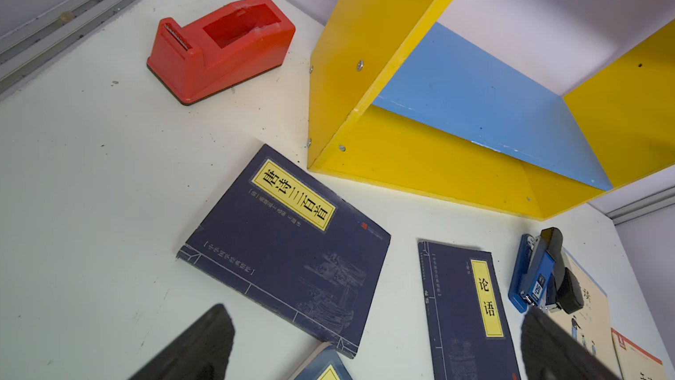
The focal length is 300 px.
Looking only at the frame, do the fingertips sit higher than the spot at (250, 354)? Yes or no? Yes
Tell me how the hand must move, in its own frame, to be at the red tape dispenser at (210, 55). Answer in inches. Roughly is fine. Left 7 inches, up 1 inch, forward 10 inches
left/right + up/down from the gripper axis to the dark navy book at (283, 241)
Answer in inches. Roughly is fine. Left 4 inches, down 5 inches
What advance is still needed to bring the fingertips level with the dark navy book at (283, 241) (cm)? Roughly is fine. 18 centimeters
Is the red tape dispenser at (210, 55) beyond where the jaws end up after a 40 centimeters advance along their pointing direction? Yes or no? No
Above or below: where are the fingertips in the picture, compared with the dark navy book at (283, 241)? Below
